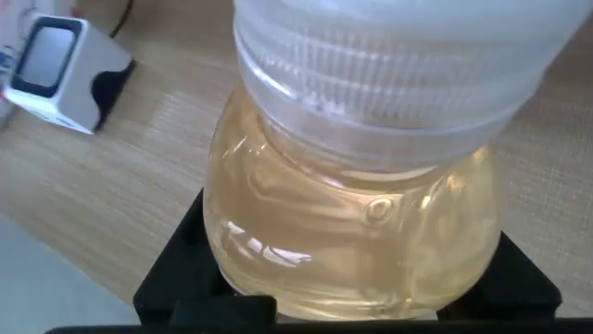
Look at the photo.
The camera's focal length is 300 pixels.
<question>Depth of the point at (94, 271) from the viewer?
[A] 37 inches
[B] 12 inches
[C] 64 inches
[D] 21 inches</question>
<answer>B</answer>
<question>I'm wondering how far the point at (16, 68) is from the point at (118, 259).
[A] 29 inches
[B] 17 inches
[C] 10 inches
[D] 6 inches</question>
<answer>C</answer>
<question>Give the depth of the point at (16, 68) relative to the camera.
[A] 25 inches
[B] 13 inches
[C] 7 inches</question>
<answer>B</answer>
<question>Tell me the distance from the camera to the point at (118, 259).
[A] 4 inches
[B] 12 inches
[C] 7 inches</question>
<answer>B</answer>
